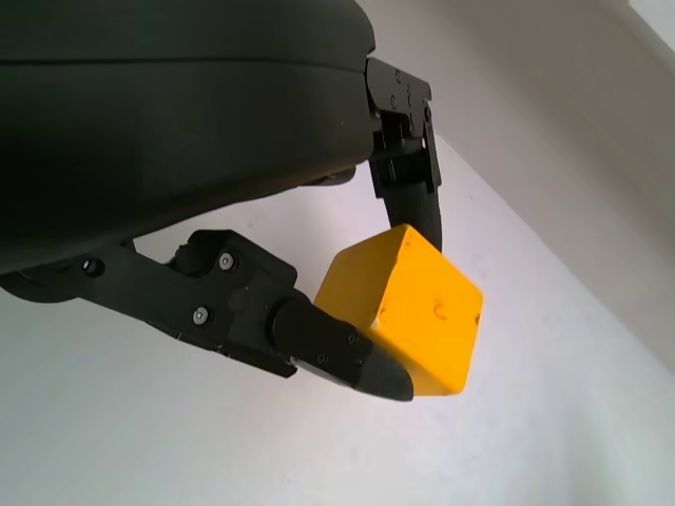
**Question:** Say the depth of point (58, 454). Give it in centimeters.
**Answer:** 13.3 cm.

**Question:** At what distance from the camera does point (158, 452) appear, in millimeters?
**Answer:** 150 mm.

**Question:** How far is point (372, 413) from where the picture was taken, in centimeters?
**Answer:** 21.8 cm.

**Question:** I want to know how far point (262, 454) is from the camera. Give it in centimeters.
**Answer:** 17.3 cm.

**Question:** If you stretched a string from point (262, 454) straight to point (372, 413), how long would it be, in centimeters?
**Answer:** 6.8 cm.

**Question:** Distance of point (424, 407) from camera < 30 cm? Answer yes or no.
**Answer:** Yes.

